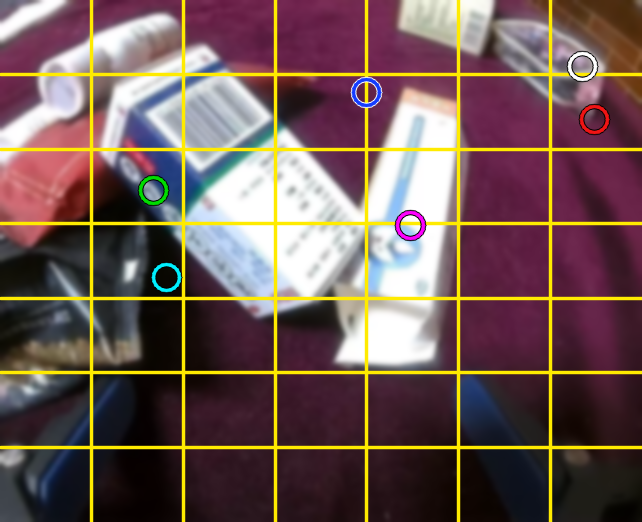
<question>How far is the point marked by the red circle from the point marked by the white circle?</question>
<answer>4.0 cm</answer>
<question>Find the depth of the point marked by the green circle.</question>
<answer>9.6 cm</answer>
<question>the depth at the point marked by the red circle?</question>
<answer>21.1 cm</answer>
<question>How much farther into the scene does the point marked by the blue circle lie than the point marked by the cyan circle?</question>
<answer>7.2 cm</answer>
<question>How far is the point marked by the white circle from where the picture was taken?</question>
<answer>19.7 cm</answer>
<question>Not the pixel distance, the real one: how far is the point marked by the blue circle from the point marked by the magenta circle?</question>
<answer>11.5 cm</answer>
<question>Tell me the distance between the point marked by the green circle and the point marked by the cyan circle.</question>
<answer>4.1 cm</answer>
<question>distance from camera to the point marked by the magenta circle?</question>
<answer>12.2 cm</answer>
